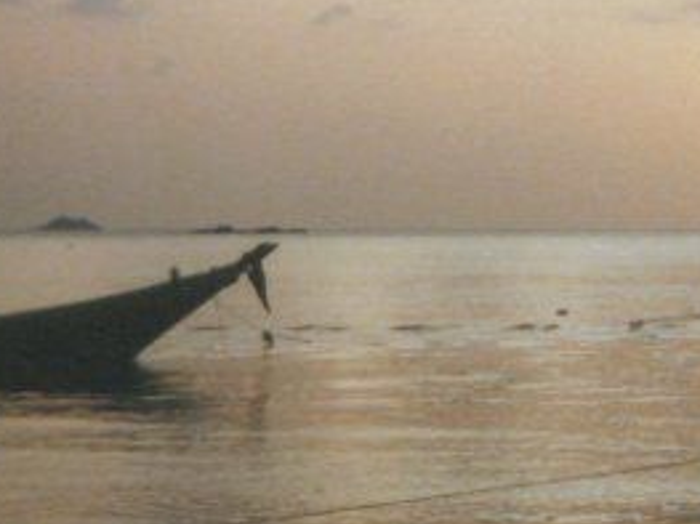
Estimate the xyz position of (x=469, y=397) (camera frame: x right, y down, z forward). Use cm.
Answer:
(316, 361, 4445)

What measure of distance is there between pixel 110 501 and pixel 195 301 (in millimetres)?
26520

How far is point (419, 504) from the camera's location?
25754 millimetres

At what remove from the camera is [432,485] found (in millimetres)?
27875

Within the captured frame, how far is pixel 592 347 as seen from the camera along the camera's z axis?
6486 cm

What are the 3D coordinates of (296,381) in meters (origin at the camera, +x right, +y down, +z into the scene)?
(-1.52, 3.62, 51.42)

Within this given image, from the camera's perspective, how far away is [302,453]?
109 feet

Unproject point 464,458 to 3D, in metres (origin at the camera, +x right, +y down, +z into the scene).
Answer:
(2.13, 3.68, 31.29)

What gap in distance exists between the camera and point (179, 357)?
62.6m

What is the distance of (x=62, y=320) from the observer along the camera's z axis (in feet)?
161

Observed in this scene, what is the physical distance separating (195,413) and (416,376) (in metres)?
11.6

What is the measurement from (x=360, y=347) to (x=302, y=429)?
2982 cm

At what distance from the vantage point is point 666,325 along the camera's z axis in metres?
78.2

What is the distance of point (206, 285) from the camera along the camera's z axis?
175 feet

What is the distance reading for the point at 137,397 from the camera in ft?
152
